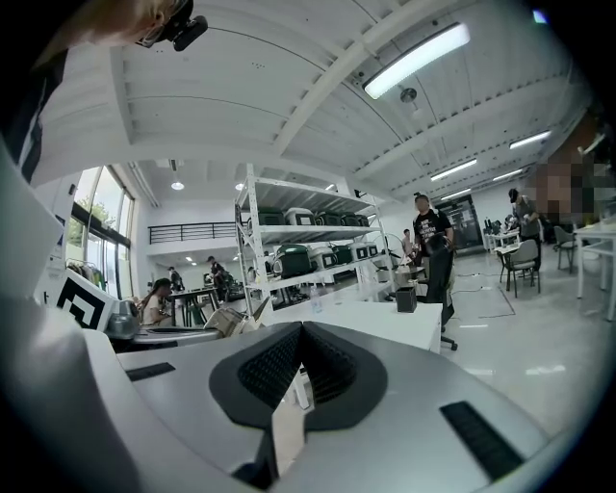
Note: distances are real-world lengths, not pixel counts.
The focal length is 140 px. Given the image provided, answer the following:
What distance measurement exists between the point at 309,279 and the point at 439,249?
1.067m

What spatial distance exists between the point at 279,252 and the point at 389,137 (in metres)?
2.471

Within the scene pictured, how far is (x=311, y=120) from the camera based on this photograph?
1.451 metres

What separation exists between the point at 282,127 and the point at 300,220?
4.216 ft

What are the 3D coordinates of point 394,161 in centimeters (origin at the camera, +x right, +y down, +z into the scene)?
(166.7, -166.0, 222.1)

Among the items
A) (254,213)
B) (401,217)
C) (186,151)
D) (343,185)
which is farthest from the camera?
(401,217)

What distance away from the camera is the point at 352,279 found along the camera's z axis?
4.711 metres

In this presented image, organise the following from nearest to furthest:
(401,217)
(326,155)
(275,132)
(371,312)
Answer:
(371,312) → (275,132) → (326,155) → (401,217)

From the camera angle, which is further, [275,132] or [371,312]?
[275,132]

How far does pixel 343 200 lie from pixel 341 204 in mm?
137

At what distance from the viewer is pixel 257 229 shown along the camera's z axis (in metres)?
0.973

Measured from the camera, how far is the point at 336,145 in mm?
1951

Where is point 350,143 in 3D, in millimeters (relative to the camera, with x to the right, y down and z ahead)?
(723, -1672, 1937)

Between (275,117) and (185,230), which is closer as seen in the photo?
(275,117)

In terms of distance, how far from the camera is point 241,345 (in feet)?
0.231

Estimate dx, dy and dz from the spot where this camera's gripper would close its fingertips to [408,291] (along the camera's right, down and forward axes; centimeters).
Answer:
(53.3, 15.6, 52.6)

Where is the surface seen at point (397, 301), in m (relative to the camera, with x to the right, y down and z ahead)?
(0.489, 0.273, 0.665)

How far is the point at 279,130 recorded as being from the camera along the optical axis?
153.4 cm

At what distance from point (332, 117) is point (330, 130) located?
0.682ft

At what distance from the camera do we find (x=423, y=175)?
9.902 feet

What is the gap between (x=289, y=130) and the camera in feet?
4.781

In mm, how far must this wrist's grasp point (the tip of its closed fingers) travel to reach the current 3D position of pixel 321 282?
4527

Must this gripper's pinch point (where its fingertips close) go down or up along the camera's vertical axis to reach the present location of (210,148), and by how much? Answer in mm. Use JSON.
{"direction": "up", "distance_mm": 1214}

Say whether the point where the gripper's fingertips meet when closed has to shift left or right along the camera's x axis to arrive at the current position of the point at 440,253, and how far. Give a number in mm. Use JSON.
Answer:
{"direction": "right", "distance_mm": 1073}

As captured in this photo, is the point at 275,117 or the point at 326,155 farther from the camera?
the point at 326,155

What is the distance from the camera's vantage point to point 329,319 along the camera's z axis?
0.830 meters

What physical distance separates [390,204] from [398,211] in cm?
39.2
